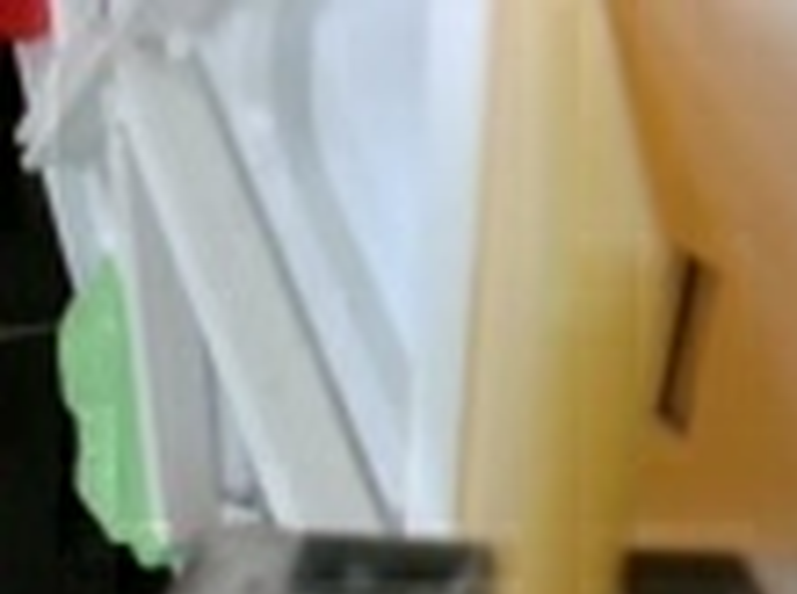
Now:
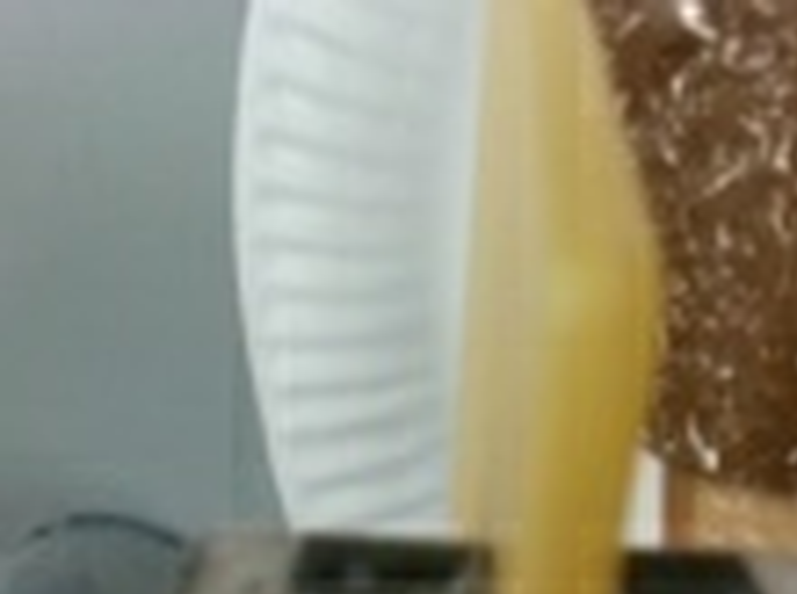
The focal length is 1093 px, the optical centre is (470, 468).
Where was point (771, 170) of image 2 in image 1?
out of view
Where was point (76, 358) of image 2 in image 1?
out of view
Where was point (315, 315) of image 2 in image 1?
out of view
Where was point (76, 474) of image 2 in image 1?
out of view
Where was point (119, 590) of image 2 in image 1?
out of view
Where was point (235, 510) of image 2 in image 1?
out of view
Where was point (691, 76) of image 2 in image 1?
out of view
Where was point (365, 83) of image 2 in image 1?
out of view
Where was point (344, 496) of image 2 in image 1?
out of view
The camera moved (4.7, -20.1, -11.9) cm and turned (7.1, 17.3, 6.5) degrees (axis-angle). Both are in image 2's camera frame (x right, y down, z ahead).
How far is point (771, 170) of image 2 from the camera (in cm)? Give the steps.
Same point in image 1: out of view, so can't triangulate
Depth by eye ≈ 13.0 cm
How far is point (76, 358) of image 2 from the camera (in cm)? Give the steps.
Same point in image 1: out of view, so can't triangulate
Depth by eye ≈ 28.5 cm
